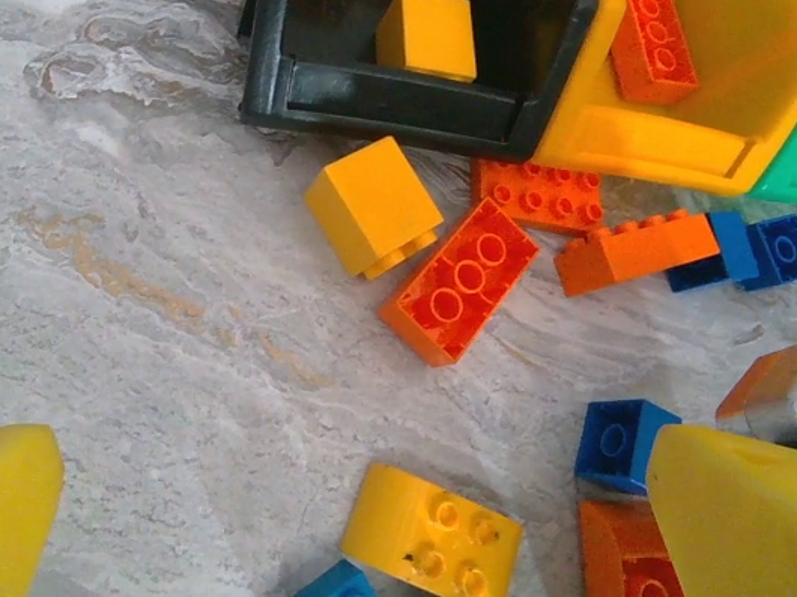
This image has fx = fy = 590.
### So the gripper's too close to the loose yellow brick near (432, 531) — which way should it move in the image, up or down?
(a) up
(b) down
(a)

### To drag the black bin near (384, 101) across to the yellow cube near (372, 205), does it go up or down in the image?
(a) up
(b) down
(b)

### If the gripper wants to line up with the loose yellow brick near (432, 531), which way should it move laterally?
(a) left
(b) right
(b)

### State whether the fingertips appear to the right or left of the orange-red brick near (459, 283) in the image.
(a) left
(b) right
(a)

